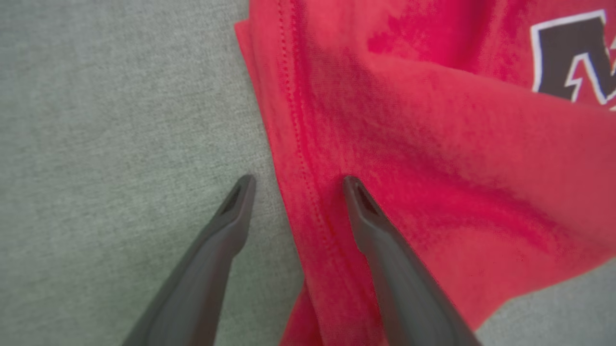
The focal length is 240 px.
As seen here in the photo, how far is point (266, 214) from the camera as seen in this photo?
103 millimetres

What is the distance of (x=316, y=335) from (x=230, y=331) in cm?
3.7

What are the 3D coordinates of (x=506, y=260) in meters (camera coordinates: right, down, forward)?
(0.092, 0.043, 0.105)

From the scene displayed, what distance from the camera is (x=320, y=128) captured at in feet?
0.338

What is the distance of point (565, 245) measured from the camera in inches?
4.16

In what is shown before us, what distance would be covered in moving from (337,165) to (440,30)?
0.260 feet

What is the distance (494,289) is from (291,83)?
0.132m

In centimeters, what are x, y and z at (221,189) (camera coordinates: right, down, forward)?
(-3.6, 1.0, 10.1)

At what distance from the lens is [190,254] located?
0.219 feet

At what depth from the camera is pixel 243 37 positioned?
0.101 m

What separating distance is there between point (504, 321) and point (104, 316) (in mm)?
189

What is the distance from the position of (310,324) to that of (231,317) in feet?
0.112

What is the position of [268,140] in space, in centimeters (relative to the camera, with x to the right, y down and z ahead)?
(-1.6, -1.1, 10.2)

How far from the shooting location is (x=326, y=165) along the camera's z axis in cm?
10.3

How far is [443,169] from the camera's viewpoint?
0.098 meters

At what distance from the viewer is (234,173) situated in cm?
10.2

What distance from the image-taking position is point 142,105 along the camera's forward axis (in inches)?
3.94
